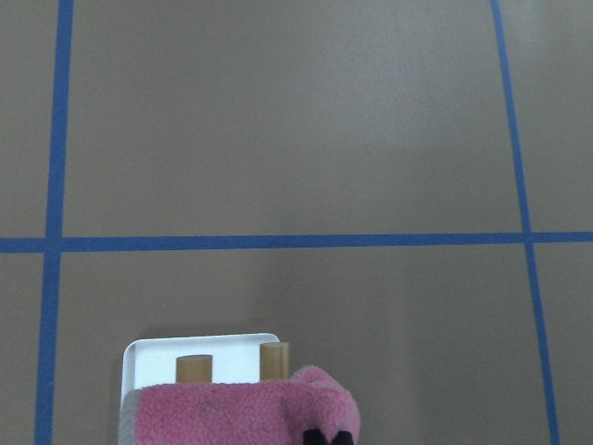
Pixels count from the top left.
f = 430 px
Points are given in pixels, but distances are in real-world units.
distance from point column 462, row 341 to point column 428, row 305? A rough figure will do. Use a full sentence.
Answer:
Point column 462, row 341 and point column 428, row 305 sit about 4 centimetres from each other.
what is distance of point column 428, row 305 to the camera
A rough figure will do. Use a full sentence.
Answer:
From the lens, point column 428, row 305 is about 36 centimetres away.
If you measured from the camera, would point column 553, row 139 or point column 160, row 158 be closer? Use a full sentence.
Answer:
Depth-wise, of point column 553, row 139 and point column 160, row 158, the nearer is point column 160, row 158.
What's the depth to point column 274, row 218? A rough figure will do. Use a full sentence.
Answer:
In camera coordinates, point column 274, row 218 has a depth of 34 centimetres.
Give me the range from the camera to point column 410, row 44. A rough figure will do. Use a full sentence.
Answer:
The camera sees point column 410, row 44 at a depth of 41 centimetres.
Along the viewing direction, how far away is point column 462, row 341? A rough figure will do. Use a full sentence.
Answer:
Point column 462, row 341 is at a depth of 37 centimetres.
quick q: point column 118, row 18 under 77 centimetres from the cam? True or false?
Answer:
True.
